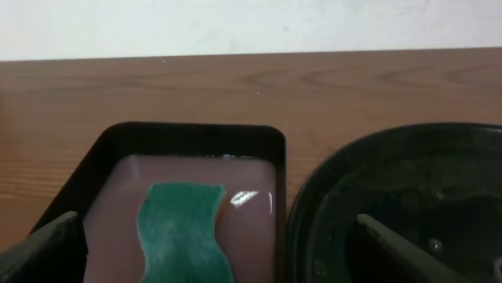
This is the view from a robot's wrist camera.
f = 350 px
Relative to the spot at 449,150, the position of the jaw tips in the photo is lower.
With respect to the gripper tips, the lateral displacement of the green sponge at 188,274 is 2 cm to the left.
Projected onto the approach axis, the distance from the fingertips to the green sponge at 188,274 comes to 9 cm.
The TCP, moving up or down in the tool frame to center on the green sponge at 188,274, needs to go 13 cm down.
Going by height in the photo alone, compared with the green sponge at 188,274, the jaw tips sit higher.
